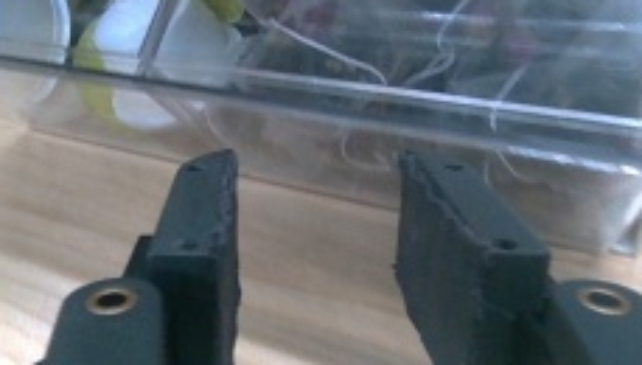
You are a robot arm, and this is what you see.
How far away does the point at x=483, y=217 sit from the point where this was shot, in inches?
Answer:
Around 3.3 inches.
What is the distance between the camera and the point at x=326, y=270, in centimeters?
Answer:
Around 20.6 centimeters.
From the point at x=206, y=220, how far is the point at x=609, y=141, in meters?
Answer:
Around 0.086 meters.
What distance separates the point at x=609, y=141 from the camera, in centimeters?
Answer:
Around 12.5 centimeters.
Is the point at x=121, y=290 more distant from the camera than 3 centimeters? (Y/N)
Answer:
Y.
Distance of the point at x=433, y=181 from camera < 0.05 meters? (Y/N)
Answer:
N.
